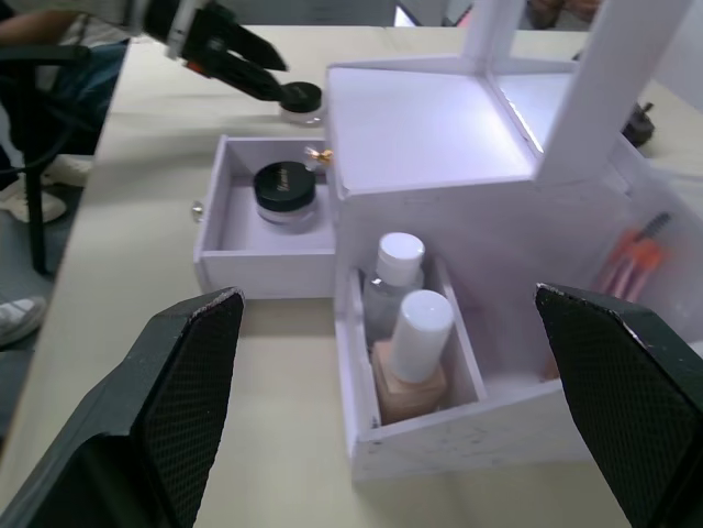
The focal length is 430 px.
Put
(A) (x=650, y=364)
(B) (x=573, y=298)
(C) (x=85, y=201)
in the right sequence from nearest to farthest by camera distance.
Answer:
1. (A) (x=650, y=364)
2. (B) (x=573, y=298)
3. (C) (x=85, y=201)

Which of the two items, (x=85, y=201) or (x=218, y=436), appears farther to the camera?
(x=85, y=201)

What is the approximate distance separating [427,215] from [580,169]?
89 mm

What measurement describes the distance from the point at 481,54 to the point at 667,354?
0.34 meters

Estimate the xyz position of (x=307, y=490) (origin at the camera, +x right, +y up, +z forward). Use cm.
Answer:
(-2.5, -13.1, 24.4)

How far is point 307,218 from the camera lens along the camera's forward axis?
0.36m

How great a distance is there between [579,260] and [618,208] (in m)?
0.04

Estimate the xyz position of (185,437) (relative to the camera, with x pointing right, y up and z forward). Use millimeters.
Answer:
(-26, -28, 67)

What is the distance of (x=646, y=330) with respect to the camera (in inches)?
2.81

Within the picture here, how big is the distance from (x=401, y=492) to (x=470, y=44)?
0.33 metres

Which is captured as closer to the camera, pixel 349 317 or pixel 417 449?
pixel 417 449

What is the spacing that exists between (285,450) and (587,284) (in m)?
0.22

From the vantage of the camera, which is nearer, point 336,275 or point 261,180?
point 336,275

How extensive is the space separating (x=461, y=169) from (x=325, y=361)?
0.16 metres

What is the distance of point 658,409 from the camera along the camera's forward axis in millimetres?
64

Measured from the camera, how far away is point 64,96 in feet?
3.04

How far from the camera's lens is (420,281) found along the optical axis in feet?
0.76

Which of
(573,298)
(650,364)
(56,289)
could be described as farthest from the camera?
(56,289)

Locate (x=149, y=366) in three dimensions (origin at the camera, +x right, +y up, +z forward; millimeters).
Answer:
(-29, -16, 62)

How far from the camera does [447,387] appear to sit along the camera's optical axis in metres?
0.24

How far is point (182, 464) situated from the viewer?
0.219 ft

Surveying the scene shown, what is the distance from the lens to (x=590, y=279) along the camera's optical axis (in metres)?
0.28

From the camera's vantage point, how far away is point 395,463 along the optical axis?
0.763ft
